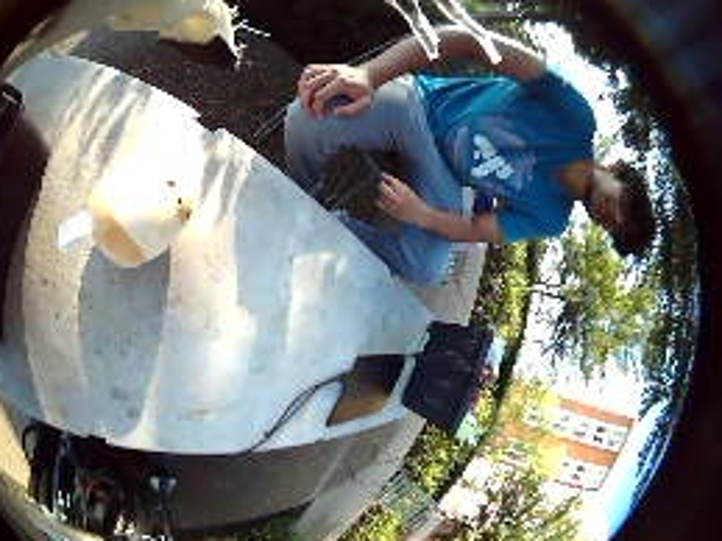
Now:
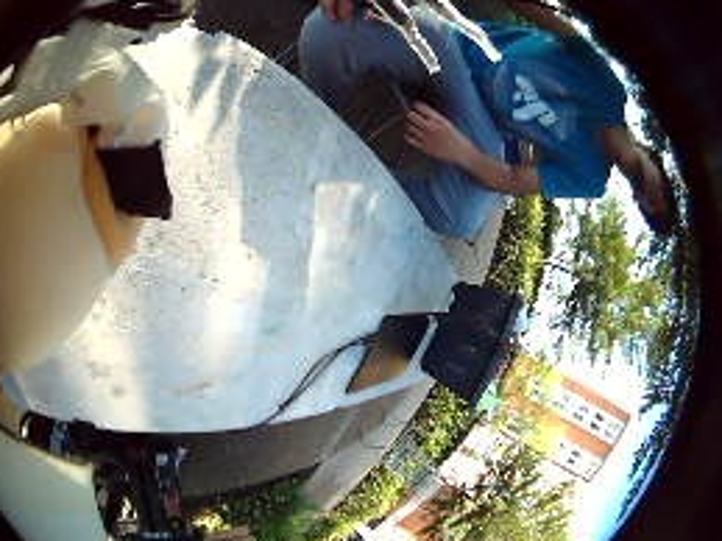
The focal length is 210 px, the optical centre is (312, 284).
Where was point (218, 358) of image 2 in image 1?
[216, 390]
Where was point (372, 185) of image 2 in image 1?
[342, 251]
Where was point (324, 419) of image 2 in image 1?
[312, 456]
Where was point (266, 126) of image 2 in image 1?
[254, 214]
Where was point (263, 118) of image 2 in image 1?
[252, 207]
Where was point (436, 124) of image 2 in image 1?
[400, 191]
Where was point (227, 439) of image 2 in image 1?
[219, 471]
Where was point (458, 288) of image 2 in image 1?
[433, 328]
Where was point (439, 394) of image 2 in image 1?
[432, 431]
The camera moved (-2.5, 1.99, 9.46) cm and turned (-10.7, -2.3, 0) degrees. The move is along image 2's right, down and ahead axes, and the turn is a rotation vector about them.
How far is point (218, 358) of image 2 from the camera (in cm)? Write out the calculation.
In image 1: (216, 390)
Lens distortion: too large to triangulate
Depth by eye ≈ 28.4 cm
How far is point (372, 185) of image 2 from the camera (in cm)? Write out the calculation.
In image 1: (342, 251)
Lens distortion: too large to triangulate
Depth by eye ≈ 35.8 cm
